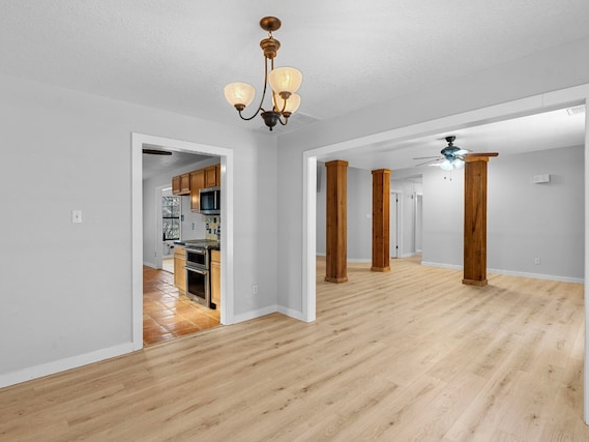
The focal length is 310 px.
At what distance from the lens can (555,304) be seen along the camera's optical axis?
4.79 metres

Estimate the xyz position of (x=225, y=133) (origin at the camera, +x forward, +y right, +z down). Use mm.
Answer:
(3837, -859, -1082)

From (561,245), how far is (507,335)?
13.8ft

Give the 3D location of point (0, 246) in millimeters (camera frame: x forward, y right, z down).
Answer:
(2413, -2338, 206)

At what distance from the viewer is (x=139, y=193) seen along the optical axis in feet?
10.2

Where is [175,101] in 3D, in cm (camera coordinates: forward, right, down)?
(308, -119, -118)

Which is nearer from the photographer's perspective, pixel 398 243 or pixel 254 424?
pixel 254 424

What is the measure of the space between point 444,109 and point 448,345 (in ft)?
7.65

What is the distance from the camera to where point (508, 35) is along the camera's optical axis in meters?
2.08

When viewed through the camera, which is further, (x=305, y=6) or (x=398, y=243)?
(x=398, y=243)

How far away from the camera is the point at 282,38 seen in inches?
80.6

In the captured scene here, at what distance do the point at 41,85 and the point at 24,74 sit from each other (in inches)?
6.3

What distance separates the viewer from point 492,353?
3.11m

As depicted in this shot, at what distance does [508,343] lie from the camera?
132 inches

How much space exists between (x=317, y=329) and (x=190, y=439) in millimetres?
2045

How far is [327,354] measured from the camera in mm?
3048

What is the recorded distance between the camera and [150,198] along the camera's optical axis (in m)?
8.85

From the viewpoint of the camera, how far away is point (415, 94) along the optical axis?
293 cm

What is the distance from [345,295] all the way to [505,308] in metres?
2.28

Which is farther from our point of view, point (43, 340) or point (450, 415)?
point (43, 340)

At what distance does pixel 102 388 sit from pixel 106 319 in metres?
0.70

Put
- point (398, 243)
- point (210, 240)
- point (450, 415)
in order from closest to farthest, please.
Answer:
point (450, 415), point (210, 240), point (398, 243)

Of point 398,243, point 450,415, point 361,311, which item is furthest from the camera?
point 398,243
